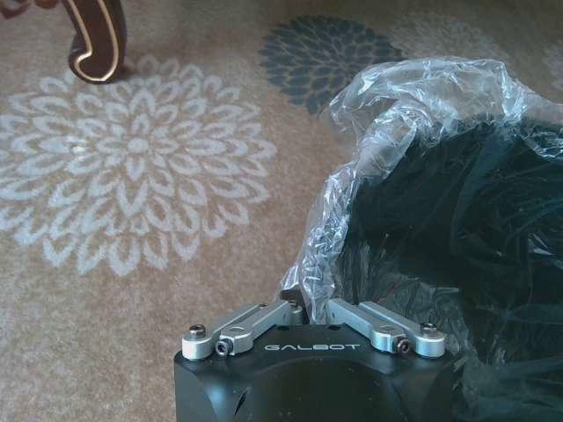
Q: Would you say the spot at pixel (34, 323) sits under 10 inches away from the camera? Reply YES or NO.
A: NO
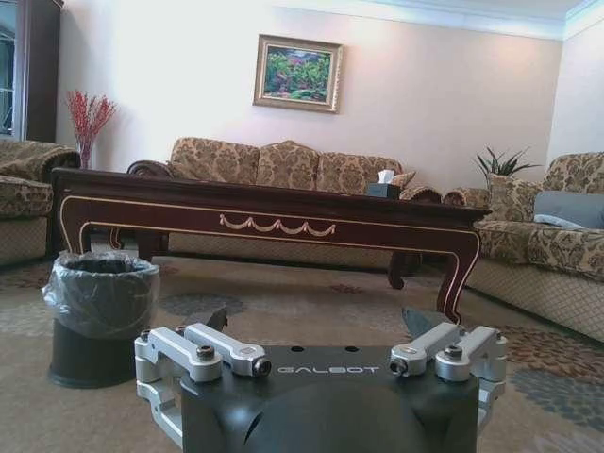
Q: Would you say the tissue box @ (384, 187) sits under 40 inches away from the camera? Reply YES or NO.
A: NO
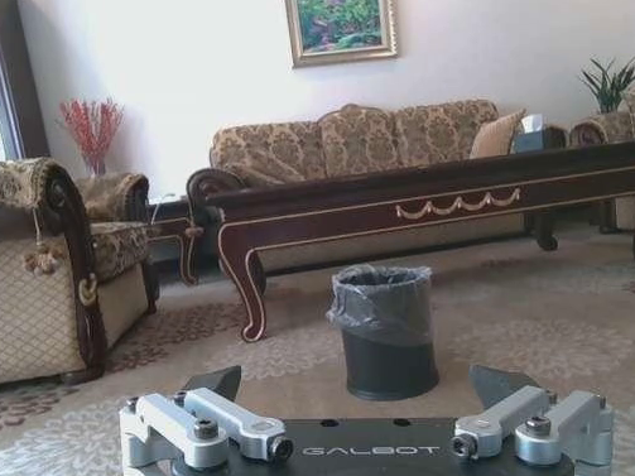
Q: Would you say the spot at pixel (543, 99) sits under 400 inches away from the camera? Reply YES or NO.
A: YES
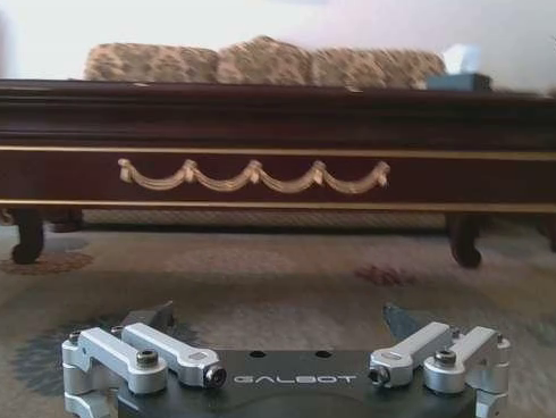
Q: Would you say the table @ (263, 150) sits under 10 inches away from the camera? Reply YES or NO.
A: NO
